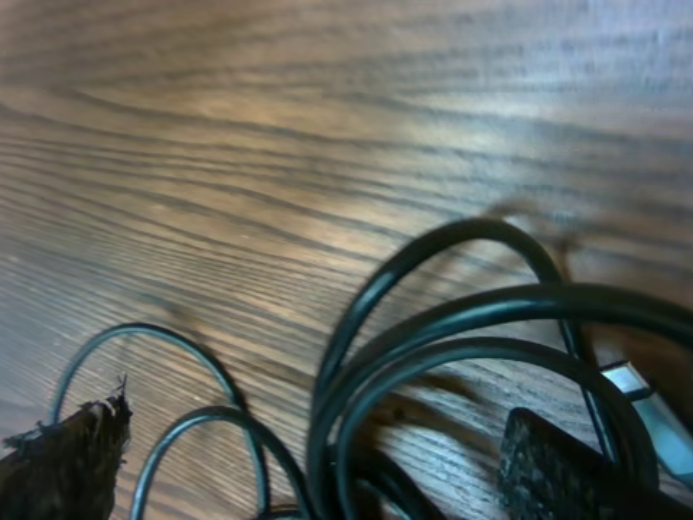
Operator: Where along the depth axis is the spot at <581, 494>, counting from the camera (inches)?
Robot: 2.7 inches
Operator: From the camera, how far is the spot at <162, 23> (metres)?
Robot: 0.159 metres
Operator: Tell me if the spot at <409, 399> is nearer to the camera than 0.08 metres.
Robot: no
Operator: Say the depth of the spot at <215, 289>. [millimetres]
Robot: 170 millimetres
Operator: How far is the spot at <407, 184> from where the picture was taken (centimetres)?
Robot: 13.1 centimetres
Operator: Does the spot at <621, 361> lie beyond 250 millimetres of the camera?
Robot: no
